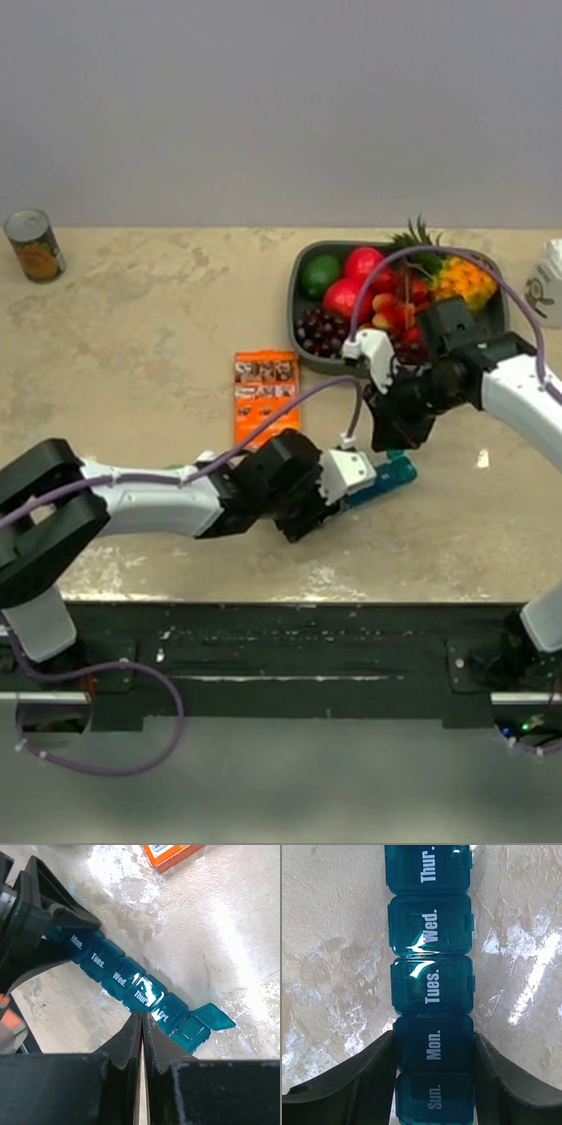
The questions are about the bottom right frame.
how far is the hand from the containers at [431, 977] at the finger tips
Spell it out.
Four centimetres

